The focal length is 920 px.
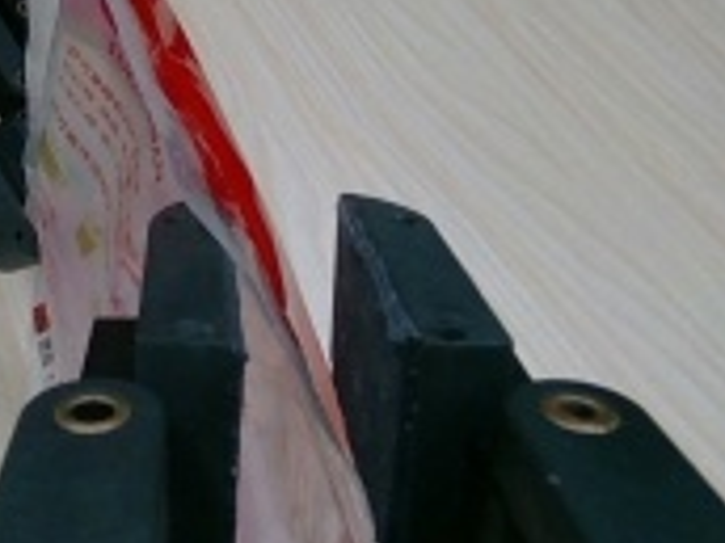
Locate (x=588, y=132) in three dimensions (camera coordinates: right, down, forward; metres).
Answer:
(0.099, -0.063, 0.431)

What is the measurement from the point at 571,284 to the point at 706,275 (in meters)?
0.058

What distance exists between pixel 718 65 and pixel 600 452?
45.3cm

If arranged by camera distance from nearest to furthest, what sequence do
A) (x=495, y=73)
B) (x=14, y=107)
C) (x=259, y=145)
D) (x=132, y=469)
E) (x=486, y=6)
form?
(x=132, y=469) < (x=14, y=107) < (x=259, y=145) < (x=495, y=73) < (x=486, y=6)

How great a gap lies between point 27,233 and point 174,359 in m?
0.179

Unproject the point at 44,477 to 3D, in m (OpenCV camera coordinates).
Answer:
(-0.022, 0.014, 0.062)

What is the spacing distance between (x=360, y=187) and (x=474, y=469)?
12.01 inches

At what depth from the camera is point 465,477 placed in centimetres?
8.2

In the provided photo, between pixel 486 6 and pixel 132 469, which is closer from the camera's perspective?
pixel 132 469

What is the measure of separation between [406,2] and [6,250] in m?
0.289

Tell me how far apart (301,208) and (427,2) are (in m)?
0.162

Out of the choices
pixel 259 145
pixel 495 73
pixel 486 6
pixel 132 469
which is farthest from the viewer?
pixel 486 6

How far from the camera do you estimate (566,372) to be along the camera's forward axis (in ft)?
1.140

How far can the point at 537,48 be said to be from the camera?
46.1 cm

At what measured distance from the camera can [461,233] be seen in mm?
377

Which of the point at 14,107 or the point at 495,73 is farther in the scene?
the point at 495,73

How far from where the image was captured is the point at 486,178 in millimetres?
399

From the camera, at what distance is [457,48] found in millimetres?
450

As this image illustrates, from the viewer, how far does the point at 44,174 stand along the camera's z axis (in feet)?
0.552

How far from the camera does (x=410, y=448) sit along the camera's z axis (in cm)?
8.0

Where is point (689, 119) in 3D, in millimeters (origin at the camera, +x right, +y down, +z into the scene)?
(148, -71, 450)

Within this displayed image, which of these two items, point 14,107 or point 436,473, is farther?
point 14,107

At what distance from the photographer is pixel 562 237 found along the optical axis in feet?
1.272
